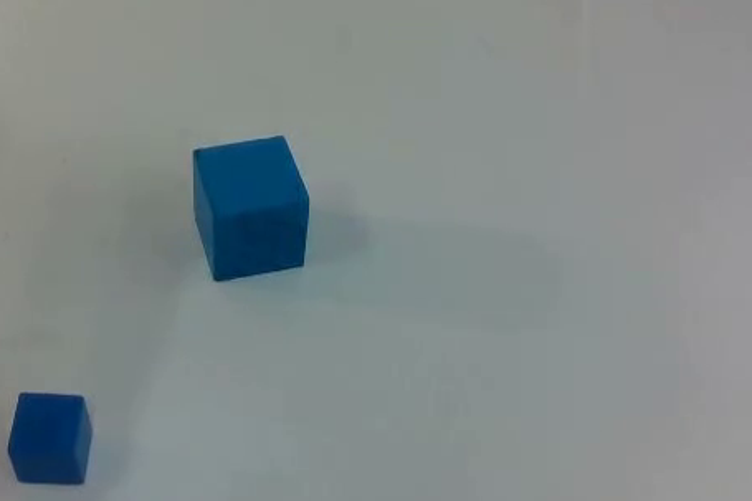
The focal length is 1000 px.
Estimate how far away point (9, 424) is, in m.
0.466
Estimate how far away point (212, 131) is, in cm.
60.2
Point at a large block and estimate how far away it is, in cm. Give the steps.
Position in the image: (252, 207)
Endpoints: (241, 142), (263, 273)
Span in pixels = √((263 − 241)² + (273 − 142)²) = 133 px
Real span ≈ 6.8 cm
Distance from the camera = focal length × real span / span in pixels = 1000 × 6.8 / 133 = 51.1 cm
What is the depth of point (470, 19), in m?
0.675
